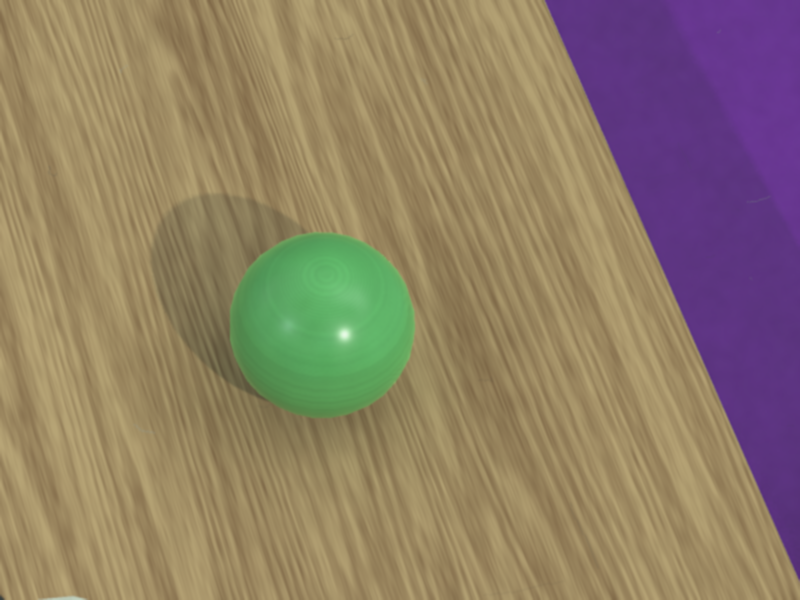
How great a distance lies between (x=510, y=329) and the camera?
92.6 centimetres

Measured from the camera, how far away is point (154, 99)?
966 millimetres

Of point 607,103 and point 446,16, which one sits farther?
point 607,103

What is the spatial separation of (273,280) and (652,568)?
0.475 feet

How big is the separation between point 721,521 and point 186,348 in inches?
6.90

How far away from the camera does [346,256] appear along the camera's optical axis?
87.1 centimetres

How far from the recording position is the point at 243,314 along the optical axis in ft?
2.865

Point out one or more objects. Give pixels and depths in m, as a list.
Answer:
- ball (322,325): 0.860 m

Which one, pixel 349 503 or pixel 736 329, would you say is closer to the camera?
pixel 349 503

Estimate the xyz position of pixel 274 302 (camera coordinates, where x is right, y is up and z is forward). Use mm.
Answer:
(-37, -1, 865)

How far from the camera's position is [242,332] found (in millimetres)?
873

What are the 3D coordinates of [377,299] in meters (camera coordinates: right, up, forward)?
(-0.007, 0.000, 0.868)

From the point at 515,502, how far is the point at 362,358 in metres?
0.070

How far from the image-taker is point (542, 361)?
921mm

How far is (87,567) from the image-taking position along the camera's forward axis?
34.29 inches

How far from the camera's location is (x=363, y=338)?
0.864 metres

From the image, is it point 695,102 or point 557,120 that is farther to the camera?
point 695,102

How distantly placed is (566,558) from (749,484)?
0.210ft
